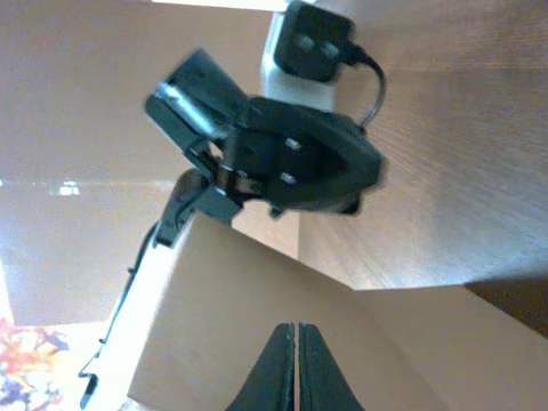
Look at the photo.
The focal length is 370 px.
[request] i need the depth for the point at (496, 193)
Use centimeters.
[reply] That's 25.9 cm.
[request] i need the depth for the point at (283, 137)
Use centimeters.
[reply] That's 23.0 cm.
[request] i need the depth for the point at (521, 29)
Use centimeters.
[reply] That's 23.2 cm.
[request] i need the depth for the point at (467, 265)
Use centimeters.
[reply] That's 29.3 cm.
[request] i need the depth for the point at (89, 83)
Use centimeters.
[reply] That's 74.7 cm.
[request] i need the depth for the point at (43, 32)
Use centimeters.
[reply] That's 70.7 cm.
